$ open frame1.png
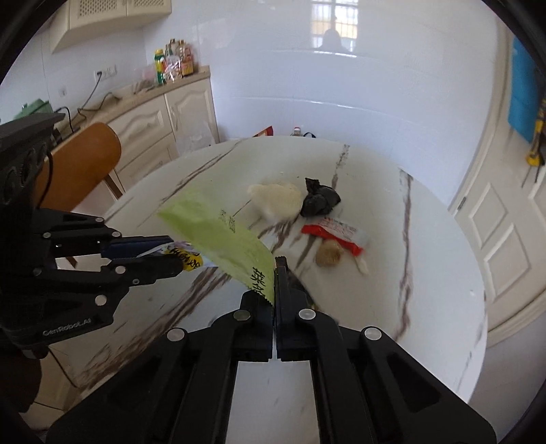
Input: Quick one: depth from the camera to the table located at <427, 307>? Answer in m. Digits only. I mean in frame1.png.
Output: 0.150
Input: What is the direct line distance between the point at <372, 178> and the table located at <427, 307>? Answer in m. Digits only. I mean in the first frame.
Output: 0.207
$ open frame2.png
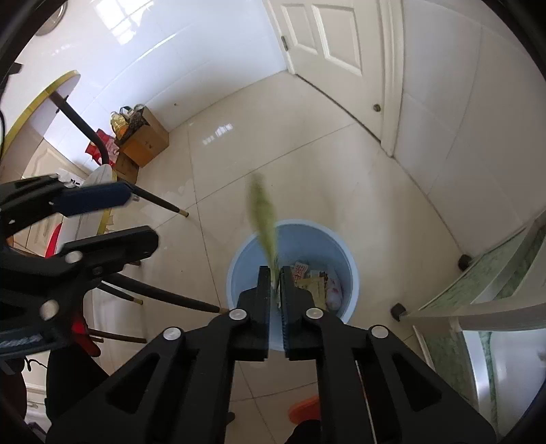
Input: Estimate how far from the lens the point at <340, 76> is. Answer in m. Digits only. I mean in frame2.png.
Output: 0.680
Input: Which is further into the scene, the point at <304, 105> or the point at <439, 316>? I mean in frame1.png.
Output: point at <304, 105>
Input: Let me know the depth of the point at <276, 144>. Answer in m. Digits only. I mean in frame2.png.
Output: 0.847
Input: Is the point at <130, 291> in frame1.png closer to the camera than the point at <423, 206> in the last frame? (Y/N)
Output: Y
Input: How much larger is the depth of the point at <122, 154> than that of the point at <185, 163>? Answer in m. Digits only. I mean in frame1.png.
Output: 0.345
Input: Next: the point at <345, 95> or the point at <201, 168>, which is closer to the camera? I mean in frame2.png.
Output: point at <345, 95>
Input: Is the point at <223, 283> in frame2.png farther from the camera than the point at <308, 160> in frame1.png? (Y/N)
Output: Y
